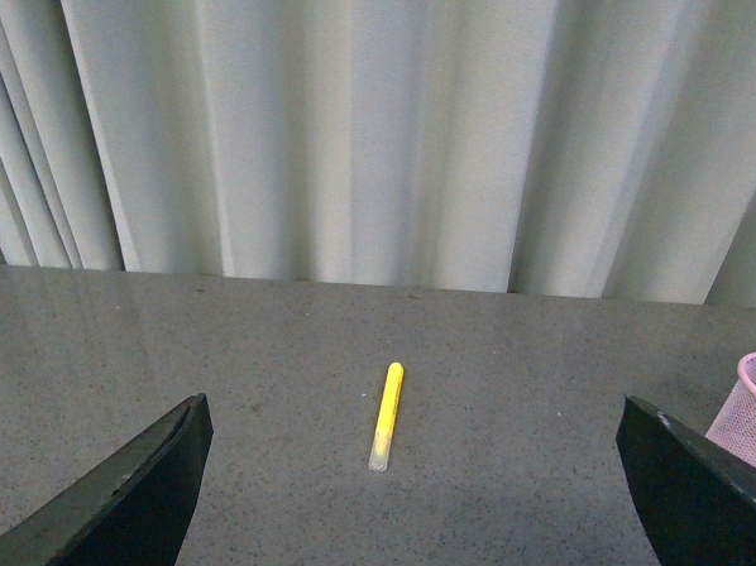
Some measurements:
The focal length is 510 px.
Q: Please report the distance between the lens and the pink cup seen at (x=746, y=411).
1) 76.6 cm
2) 147.7 cm
3) 39.7 cm
4) 20.6 cm
A: 3)
Q: Please report the left/right offset of the pink cup seen at (x=746, y=411) from the gripper.
1) left by 29.6 cm
2) right by 29.6 cm
A: 2)
Q: Where along the depth axis is the yellow marker seen at (x=387, y=413), counting from the camera?
1) 24.9 cm
2) 46.3 cm
A: 2)
